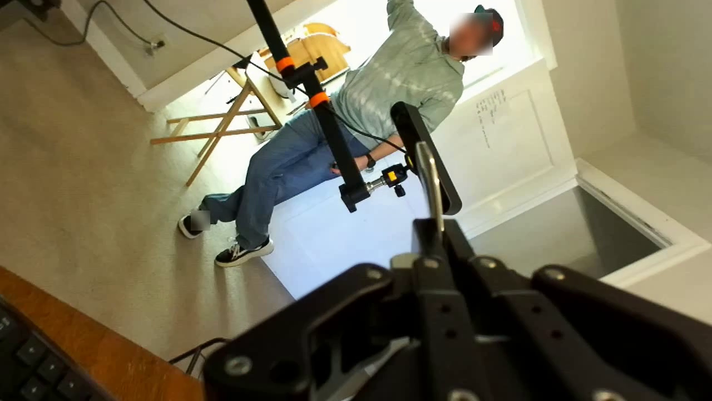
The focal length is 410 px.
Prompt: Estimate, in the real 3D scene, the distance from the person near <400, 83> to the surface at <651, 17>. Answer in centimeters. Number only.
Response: 126.1

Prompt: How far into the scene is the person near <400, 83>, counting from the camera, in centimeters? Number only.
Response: 170.1

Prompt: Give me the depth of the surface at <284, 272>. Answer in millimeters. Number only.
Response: 2718

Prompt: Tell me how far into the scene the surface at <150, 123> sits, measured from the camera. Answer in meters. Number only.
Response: 2.159

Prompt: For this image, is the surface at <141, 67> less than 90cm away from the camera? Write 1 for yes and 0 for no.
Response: 0

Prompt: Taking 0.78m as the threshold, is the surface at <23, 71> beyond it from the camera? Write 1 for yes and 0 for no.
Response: 1

